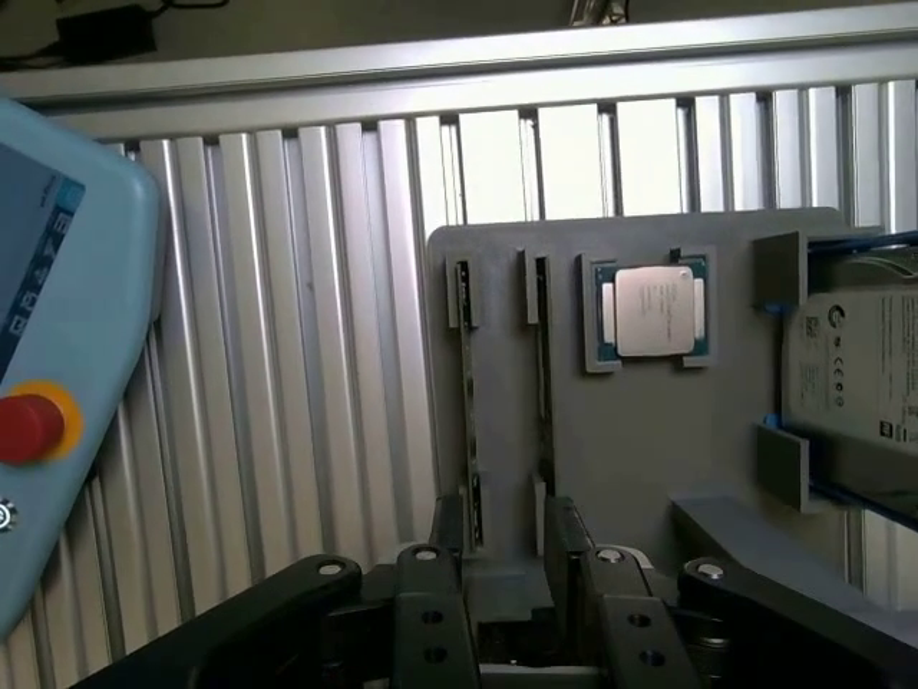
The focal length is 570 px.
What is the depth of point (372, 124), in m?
0.287
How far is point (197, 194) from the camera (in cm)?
28.7
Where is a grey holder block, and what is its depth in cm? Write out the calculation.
Pixel: (782, 452)
Opposite edges: (773, 428), (799, 511)
Apparent size = √((799 - 773)² + (511 - 428)²) = 87 px
Physical size ≈ 3.9 cm
Depth = focal length · physical size / apparent size = 570 · 3.9 / 87 = 25.6 cm
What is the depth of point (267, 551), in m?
0.297
